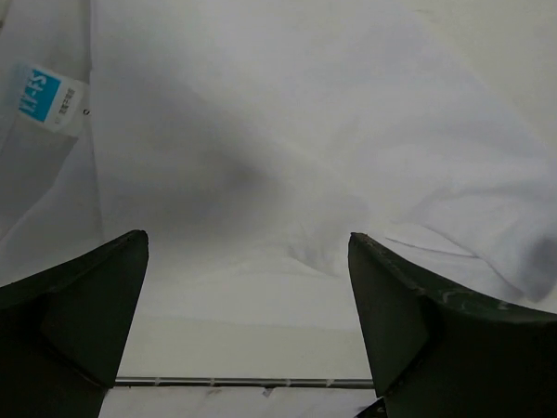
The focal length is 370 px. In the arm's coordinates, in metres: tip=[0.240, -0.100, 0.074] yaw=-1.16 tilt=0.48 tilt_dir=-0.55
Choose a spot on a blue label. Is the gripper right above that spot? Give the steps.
Blue label: pixel (46, 97)
Spot straight below the gripper: (205, 169)
Gap right in the picture ~ -0.063 m
Gap up in the picture ~ 0.048 m
Picture right, in the arm's axes = (cos(yaw), sin(yaw)) = (cos(-1.16), sin(-1.16)) = (0.399, -0.917)
Picture up, in the arm's axes = (-sin(yaw), cos(yaw)) = (0.917, 0.399)
Move = gap right * picture right + gap up * picture up = -0.063 * (0.399, -0.917) + 0.048 * (0.917, 0.399) = (0.019, 0.077) m
Target = tip + move = (0.240, -0.100) + (0.019, 0.077) = (0.259, -0.023) m
Length of the move = sqrt(0.019**2 + 0.077**2) = 0.079 m
Lined up (within 0.02 m)? 0.079 >= 0.02, so no
